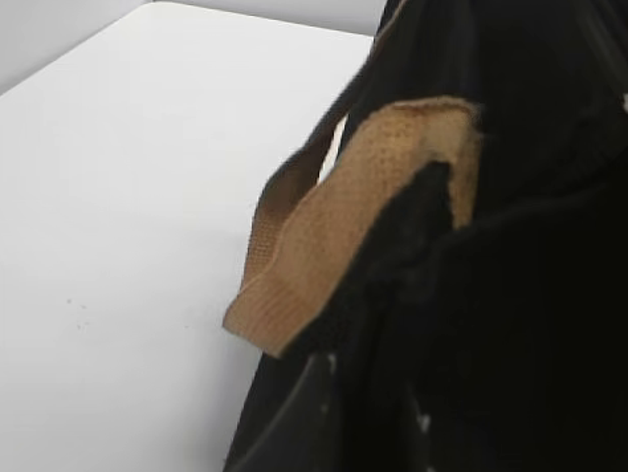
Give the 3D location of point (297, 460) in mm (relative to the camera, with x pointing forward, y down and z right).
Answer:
(82, 28, -2)

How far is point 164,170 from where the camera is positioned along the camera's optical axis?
0.37 m

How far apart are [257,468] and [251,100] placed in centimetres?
39.4

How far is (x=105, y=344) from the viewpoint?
0.26 m

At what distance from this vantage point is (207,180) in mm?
363

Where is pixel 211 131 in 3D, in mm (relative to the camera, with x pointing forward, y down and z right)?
(411, -65, -64)

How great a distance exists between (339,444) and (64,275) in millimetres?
229

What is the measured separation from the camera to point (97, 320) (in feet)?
0.88

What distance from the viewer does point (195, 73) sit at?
1.561 ft

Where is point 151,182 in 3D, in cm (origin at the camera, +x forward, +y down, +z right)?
(35.6, -2.9, -8.7)

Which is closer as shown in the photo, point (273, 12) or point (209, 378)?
point (209, 378)

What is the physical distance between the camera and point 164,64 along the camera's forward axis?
480 millimetres

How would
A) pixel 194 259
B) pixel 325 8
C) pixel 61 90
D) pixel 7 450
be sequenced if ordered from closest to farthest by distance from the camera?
pixel 7 450 < pixel 194 259 < pixel 61 90 < pixel 325 8

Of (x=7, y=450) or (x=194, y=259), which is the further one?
(x=194, y=259)

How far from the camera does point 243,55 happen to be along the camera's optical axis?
51.5cm

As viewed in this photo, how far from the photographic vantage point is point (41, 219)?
319 mm

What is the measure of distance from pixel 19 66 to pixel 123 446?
0.33m

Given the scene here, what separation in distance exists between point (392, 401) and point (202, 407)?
0.16 meters

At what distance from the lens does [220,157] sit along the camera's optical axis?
38.6 cm

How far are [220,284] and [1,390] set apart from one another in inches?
3.68

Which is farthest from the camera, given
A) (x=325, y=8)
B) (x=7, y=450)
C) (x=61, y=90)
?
(x=325, y=8)

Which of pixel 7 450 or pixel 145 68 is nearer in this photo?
pixel 7 450

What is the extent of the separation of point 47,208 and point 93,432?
5.46 inches
